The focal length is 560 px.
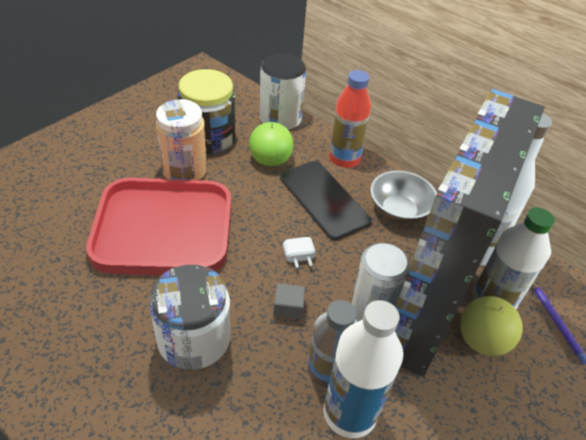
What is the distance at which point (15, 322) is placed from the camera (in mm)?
678

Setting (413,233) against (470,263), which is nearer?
(470,263)

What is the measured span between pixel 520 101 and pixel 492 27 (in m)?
0.540

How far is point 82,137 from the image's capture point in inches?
36.13

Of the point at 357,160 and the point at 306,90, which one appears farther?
the point at 306,90

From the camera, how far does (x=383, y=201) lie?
85.7 centimetres

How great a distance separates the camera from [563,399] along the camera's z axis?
657 mm

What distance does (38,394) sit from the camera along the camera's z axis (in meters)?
0.619

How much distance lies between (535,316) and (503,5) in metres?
0.591

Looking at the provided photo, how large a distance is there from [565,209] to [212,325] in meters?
0.858

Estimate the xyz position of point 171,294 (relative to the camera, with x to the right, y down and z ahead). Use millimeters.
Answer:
(-131, 81, 604)

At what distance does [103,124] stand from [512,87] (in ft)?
2.513

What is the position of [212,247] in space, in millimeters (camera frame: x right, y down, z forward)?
(-111, 39, 774)

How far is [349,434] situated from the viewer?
0.604 m

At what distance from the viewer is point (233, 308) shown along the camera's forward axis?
0.712m

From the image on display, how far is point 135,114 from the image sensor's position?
97.0 centimetres
